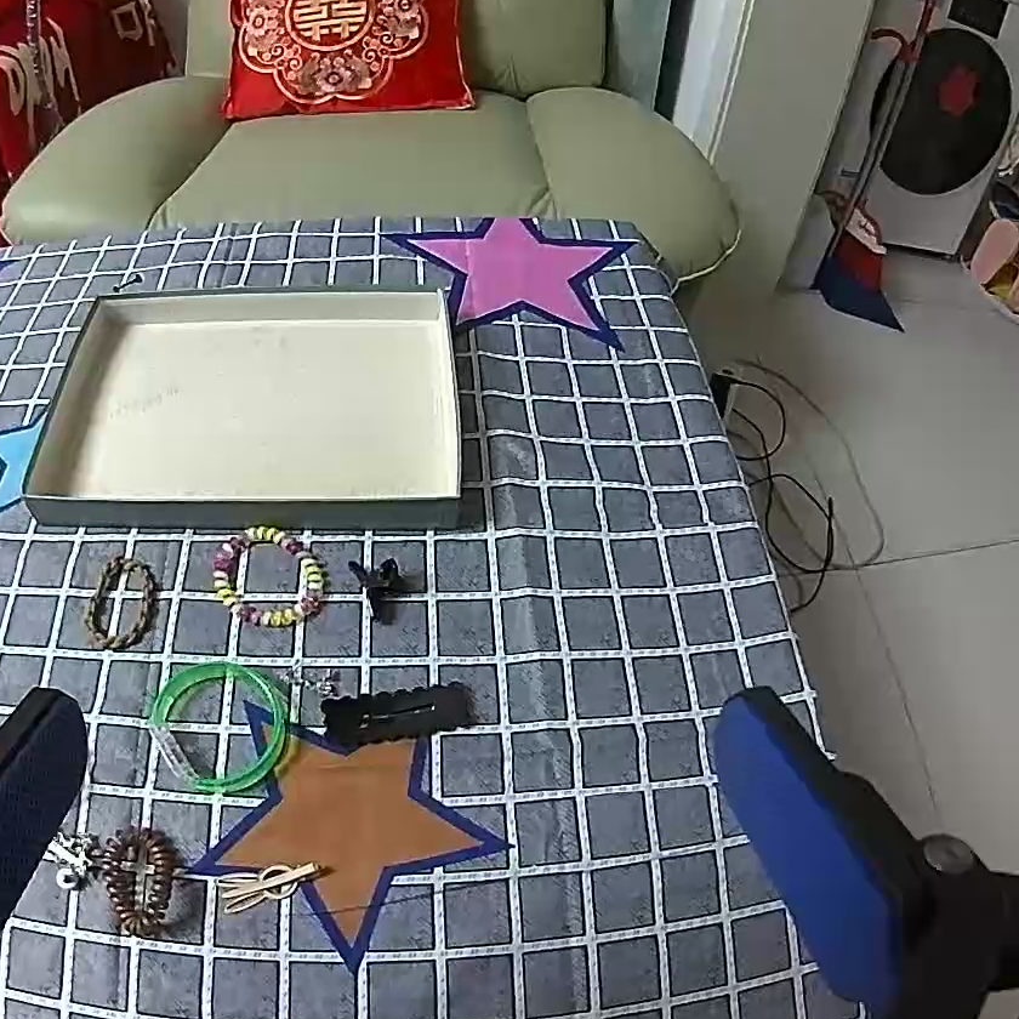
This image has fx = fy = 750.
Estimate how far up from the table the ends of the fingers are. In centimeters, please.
27.8

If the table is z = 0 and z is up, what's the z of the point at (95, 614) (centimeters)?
0.0

